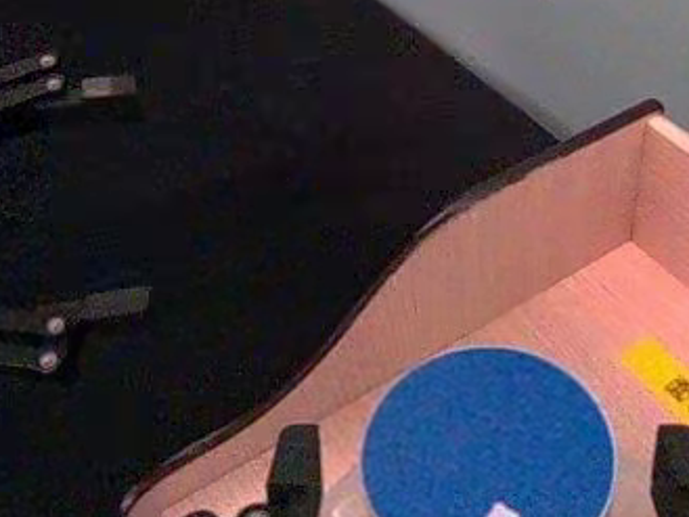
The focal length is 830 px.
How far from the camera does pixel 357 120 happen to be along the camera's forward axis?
1.593 feet

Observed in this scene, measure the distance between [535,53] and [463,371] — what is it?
0.325m

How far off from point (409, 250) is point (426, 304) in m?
0.024

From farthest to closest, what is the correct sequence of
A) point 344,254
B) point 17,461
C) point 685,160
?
point 344,254
point 17,461
point 685,160

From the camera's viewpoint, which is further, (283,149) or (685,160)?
(283,149)

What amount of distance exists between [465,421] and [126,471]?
0.740 ft

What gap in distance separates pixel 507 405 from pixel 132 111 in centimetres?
18.5

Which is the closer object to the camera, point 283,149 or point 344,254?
point 344,254

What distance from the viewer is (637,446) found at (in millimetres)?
228

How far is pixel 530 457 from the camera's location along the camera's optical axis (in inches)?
5.96

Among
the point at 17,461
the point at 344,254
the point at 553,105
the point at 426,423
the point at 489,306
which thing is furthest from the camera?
the point at 553,105

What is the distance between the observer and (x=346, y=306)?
1.286 ft

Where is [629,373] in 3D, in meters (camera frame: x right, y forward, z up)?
(0.086, 0.244, -0.035)

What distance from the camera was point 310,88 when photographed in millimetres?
512

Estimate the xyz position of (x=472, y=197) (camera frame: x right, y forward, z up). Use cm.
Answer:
(3.6, 22.7, 1.7)

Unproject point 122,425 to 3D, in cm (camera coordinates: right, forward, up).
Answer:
(-9.1, 36.3, -6.9)

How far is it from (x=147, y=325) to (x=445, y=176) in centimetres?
16.9

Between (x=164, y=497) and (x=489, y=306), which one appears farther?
(x=489, y=306)

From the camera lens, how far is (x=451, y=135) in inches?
18.38

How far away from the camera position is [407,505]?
152 millimetres

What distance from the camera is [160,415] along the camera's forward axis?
1.193ft

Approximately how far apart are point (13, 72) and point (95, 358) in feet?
0.490

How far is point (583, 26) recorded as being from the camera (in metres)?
0.396
